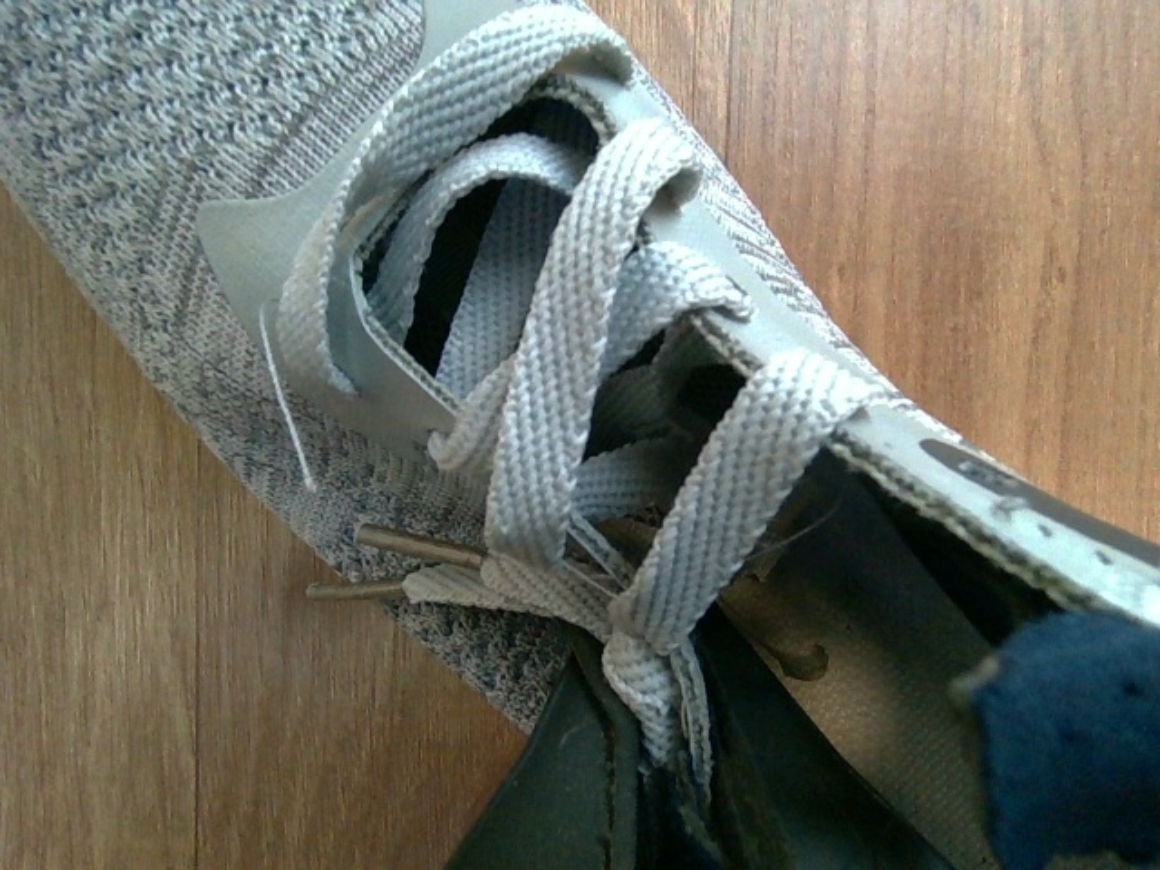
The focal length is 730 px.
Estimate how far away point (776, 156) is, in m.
0.119
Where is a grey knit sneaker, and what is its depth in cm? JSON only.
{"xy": [417, 249], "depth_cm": 7.2}
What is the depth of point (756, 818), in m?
0.057
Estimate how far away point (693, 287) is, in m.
0.063
